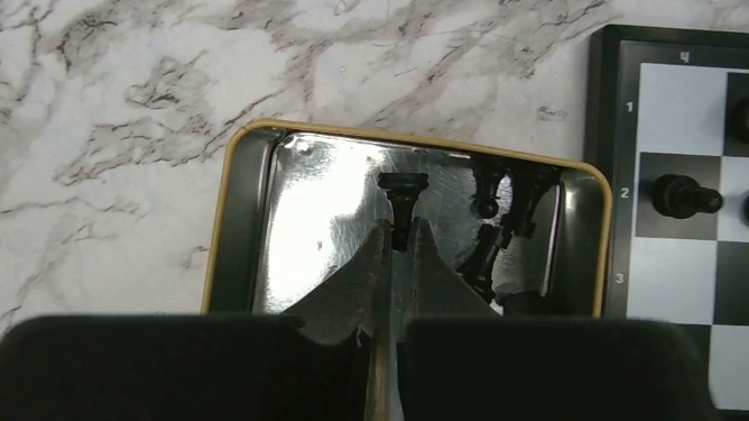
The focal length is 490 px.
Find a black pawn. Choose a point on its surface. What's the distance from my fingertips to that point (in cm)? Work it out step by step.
Where the fingertips would meet: pixel (403, 230), depth ~ 14.9 cm
Black pawn: pixel (682, 199), depth ~ 17.2 cm
Forward = object depth - fingertip depth = 17.2 - 14.9 = 2.3 cm
Right of the fingertips ~ 9.8 cm
Down from the fingertips ~ -0.8 cm
Straight-line distance = sqrt(forward**2 + right**2 + down**2) = sqrt(2.3**2 + 9.8**2 + (-0.8)**2) = 10.1 cm
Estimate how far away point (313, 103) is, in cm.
19.1
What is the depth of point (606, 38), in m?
0.180
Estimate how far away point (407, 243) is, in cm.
12.1
